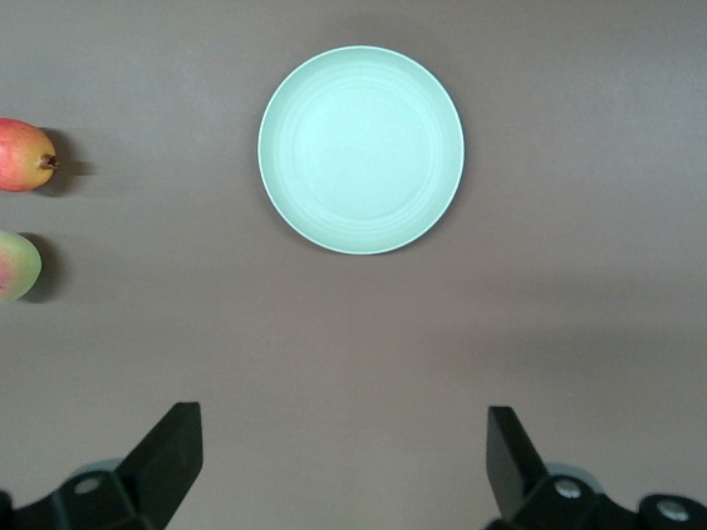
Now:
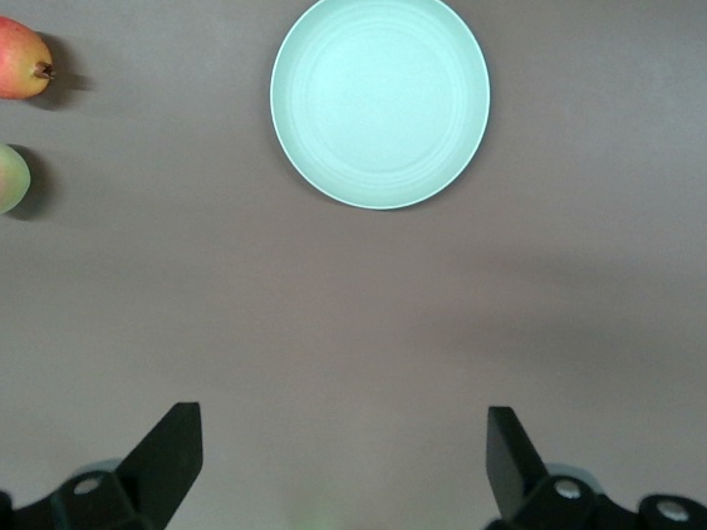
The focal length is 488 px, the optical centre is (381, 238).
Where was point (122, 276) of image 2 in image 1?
[134, 347]
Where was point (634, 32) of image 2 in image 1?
[589, 62]
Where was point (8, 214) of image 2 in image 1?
[22, 298]
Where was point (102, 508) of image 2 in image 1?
on the gripper
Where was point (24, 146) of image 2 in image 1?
[34, 233]
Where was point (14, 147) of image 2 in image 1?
[24, 235]
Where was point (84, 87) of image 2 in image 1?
[86, 172]
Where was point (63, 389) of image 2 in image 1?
[84, 466]
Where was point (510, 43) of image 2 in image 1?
[476, 86]
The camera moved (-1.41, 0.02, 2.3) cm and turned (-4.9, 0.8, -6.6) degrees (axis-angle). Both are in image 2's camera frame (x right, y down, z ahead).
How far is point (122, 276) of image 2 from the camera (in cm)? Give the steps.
In image 1: (134, 347)
Lens distortion: small
Without the rotation = (134, 347) rotated by (4.9, -0.8, 6.6) degrees = (120, 275)
Shift in x = 120 - 122 = -2 px, too small to triangulate
Estimated depth ≈ 57.5 cm
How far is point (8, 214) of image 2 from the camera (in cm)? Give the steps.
In image 1: (22, 298)
Lens distortion: small
Without the rotation = (22, 298) rotated by (4.9, -0.8, 6.6) degrees = (10, 214)
Shift in x = 10 - 8 = 2 px, too small to triangulate
Estimated depth ≈ 56.2 cm
